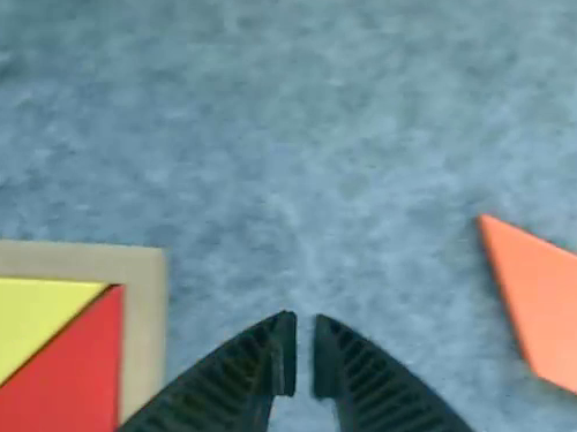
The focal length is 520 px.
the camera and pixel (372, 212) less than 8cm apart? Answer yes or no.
no

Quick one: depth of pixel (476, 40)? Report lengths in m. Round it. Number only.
0.15

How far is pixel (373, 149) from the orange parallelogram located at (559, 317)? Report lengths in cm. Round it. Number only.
7

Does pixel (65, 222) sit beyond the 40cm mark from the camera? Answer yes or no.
no

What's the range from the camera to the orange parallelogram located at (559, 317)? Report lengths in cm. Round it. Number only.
14

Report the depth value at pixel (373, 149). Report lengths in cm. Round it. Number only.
15

